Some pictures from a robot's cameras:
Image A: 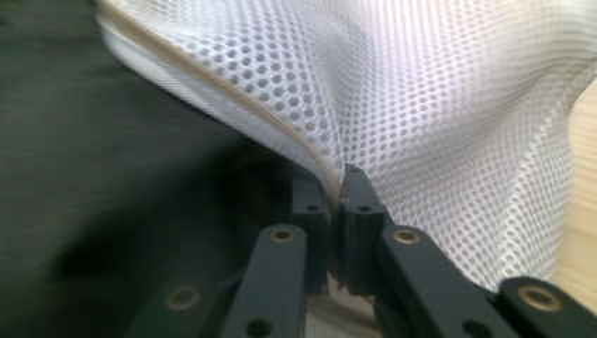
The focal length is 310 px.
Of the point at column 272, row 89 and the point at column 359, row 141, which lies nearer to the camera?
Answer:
point at column 272, row 89
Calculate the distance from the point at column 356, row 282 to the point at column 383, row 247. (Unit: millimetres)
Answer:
18
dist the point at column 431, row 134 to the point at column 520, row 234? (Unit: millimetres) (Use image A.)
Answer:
61
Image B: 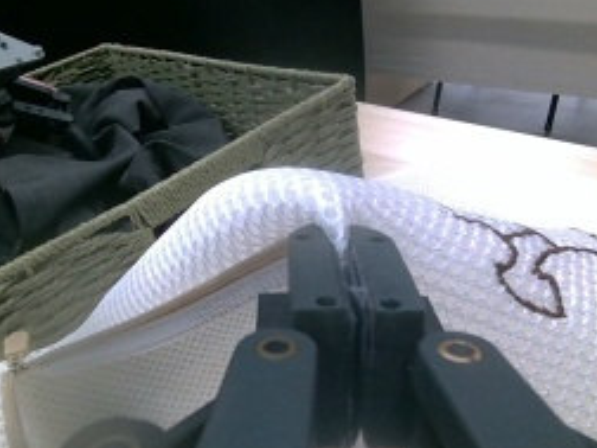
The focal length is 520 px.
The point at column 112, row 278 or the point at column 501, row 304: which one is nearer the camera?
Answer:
point at column 501, row 304
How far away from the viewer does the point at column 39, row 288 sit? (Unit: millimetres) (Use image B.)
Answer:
237
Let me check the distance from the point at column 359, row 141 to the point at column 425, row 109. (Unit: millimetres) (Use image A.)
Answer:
31
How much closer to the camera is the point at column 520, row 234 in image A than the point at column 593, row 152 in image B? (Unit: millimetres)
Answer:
317
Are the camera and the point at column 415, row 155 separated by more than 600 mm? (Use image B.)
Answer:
No
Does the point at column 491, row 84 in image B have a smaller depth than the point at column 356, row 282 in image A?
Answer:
No
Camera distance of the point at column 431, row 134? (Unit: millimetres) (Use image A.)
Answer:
118
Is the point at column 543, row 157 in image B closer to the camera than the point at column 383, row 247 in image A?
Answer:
No
